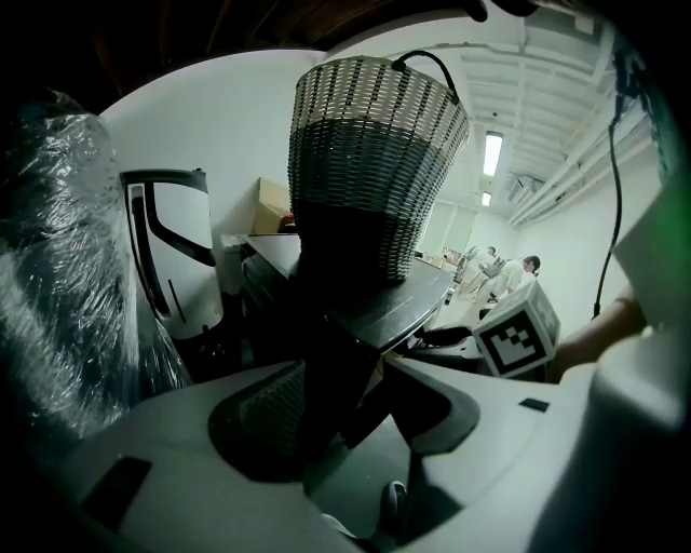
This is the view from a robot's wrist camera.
Measure the straight-line distance from pixel [488, 210] to the basket at [371, 162].
[A] 5.6 metres
[B] 10.8 metres

[A] 5.6 metres

What is the depth value of pixel [460, 244]?
[A] 4.4 metres
[B] 2.3 metres

[A] 4.4 metres

distance from pixel [471, 207] to pixel [285, 254]?
[A] 12.7 metres
[B] 2.6 metres
[C] 5.8 metres

[C] 5.8 metres

